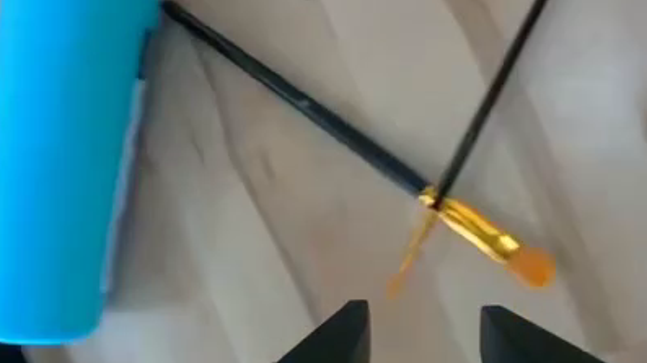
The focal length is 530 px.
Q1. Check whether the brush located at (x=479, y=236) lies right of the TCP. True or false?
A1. True.

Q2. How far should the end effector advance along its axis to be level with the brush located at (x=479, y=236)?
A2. 8.3 cm.

